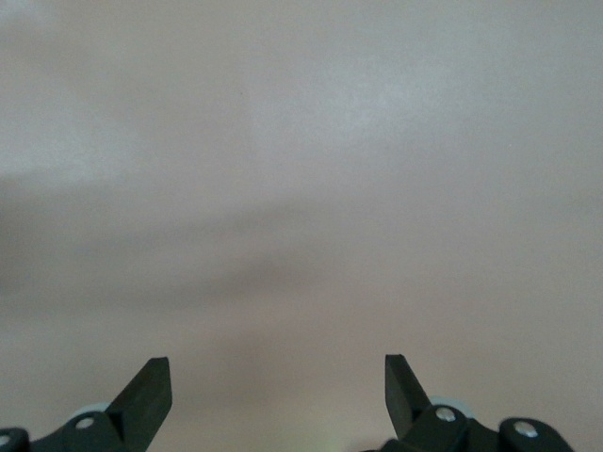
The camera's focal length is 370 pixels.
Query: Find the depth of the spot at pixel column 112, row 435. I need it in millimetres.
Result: about 99 millimetres
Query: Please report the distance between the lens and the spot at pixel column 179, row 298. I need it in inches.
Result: about 24.8 inches
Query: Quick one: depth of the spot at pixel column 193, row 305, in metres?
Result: about 0.631 metres
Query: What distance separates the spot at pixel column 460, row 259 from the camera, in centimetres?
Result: about 59.6 centimetres
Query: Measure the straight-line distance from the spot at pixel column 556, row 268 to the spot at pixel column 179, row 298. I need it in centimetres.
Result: about 63.3 centimetres
